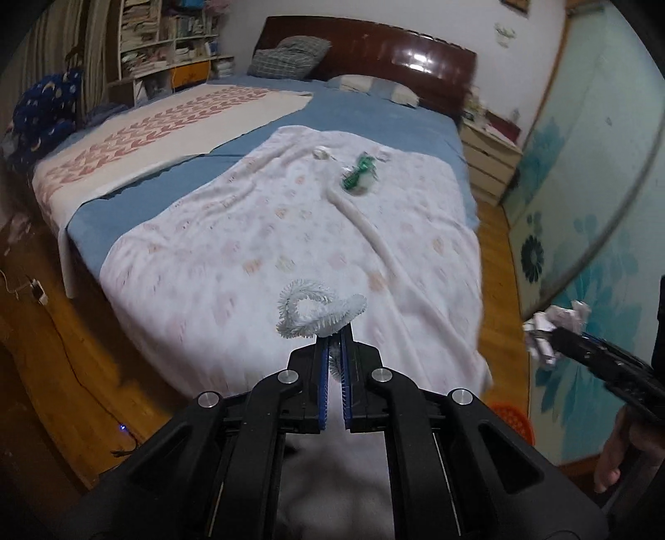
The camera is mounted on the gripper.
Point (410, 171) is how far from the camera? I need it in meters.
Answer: 0.62
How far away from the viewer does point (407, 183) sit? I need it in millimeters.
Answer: 557
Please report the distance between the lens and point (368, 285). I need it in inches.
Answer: 11
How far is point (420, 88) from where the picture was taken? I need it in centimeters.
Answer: 145
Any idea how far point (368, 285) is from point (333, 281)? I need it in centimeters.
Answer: 4
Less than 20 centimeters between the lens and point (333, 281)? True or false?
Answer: False.
